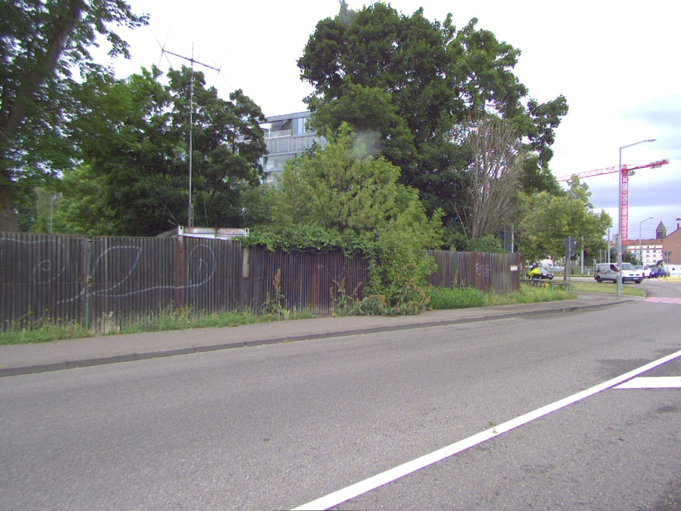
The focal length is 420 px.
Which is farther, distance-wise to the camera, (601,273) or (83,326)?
(601,273)

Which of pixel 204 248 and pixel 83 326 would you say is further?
pixel 204 248

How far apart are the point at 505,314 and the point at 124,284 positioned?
35.9ft

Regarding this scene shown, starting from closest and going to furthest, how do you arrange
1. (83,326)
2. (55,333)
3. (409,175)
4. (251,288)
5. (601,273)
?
1. (55,333)
2. (83,326)
3. (251,288)
4. (409,175)
5. (601,273)

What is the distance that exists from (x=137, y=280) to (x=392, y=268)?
7.92 meters

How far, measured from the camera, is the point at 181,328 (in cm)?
901

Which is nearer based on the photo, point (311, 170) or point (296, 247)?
point (296, 247)

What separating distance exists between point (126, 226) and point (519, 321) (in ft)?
89.7

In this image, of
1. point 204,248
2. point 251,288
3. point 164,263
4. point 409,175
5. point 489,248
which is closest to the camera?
point 164,263

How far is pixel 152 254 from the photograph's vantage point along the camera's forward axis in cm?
933

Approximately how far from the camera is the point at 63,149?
14.1 metres

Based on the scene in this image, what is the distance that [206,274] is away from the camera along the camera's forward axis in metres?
10.1

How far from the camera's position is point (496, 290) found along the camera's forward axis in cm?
1829

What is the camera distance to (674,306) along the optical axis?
1643cm

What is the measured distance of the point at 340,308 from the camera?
12.2 meters

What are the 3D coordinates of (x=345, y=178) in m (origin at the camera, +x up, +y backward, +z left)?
(2.93, -16.72, -0.20)

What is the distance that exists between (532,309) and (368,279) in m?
6.12

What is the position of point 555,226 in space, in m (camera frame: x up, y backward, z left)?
(2.31, -35.90, -17.85)

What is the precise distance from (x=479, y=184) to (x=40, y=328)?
16745 mm

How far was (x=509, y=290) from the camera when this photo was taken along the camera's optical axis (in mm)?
18281

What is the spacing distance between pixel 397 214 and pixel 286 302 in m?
6.08

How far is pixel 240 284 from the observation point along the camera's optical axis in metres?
10.8

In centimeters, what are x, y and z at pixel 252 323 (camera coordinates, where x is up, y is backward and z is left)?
(-154, -973, 207)
